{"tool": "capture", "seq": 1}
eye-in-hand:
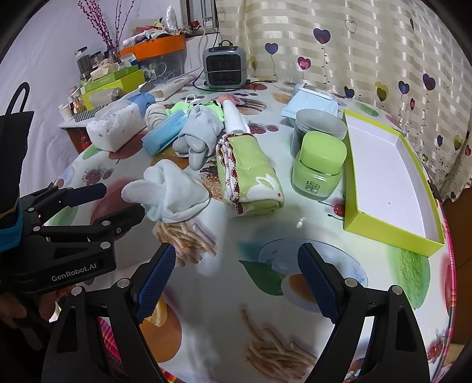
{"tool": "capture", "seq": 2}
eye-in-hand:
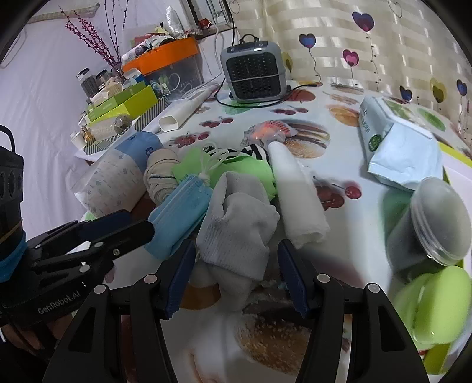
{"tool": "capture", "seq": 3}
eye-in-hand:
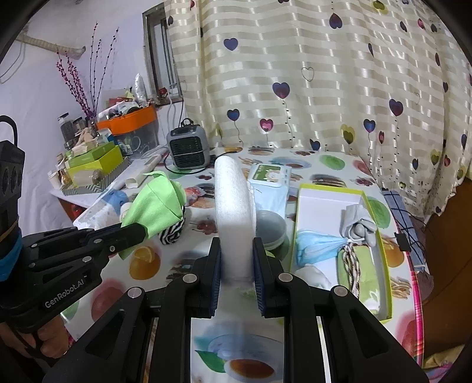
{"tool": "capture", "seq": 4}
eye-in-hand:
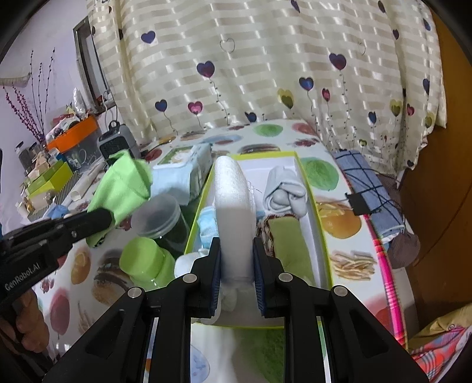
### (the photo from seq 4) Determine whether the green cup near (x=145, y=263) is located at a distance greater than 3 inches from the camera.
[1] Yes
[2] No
[1] Yes

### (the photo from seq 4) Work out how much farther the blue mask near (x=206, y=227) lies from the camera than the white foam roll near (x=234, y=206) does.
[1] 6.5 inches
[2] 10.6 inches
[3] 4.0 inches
[3] 4.0 inches

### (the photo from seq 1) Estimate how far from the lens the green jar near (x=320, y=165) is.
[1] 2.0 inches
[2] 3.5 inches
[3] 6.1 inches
[3] 6.1 inches

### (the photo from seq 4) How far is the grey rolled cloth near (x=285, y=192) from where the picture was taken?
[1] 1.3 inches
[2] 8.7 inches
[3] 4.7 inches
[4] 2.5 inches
[2] 8.7 inches

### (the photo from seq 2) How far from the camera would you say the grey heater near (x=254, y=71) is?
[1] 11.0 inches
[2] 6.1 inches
[1] 11.0 inches

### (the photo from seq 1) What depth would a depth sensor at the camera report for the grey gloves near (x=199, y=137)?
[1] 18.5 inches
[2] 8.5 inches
[2] 8.5 inches

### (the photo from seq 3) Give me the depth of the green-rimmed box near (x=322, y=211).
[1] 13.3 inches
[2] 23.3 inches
[1] 13.3 inches

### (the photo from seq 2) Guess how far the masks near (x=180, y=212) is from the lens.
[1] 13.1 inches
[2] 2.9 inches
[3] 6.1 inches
[3] 6.1 inches

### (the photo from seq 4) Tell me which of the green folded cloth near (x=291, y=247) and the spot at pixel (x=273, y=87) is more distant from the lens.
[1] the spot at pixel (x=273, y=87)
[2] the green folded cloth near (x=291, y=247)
[1] the spot at pixel (x=273, y=87)

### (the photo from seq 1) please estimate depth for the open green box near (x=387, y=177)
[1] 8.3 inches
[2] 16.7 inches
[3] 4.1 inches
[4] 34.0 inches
[1] 8.3 inches

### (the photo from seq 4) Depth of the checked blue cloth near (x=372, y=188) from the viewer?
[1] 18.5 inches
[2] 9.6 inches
[1] 18.5 inches

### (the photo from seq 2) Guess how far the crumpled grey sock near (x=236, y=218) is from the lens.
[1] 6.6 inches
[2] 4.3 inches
[2] 4.3 inches

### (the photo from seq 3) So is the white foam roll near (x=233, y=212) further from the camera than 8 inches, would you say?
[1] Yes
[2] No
[2] No

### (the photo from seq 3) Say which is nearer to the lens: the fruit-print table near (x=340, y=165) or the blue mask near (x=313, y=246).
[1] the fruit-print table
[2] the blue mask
[2] the blue mask

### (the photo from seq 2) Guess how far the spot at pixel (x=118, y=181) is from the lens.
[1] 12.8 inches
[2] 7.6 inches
[2] 7.6 inches

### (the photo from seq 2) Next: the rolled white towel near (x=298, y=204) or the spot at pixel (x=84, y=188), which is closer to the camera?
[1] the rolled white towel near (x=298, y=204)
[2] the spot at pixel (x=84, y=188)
[1] the rolled white towel near (x=298, y=204)

